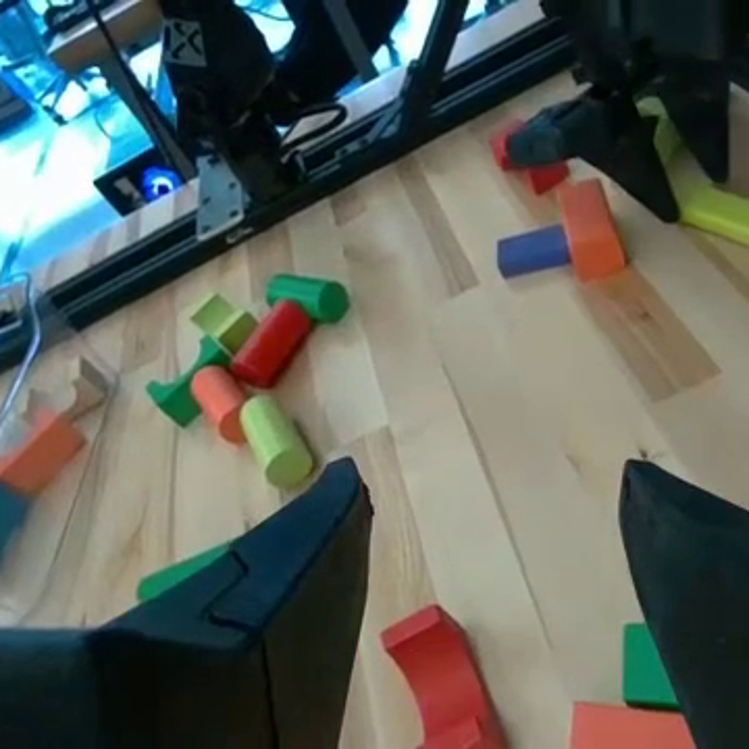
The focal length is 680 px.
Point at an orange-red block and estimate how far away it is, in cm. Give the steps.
Location: (423, 641)
Opposite edges: (414, 697), (478, 672)
Size in the image = √((478 − 414)² + (697 − 672)²) = 69 px
Actual size ≈ 3.0 cm
Distance = focal length × actual size / size in the image = 680 × 3.0 / 69 = 29.6 cm
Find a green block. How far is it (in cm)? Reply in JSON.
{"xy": [646, 687], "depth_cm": 25.3}
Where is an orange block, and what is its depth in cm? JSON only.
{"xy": [585, 215], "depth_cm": 41.4}
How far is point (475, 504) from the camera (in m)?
0.351
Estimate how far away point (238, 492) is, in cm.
42.5
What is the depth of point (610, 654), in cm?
27.9
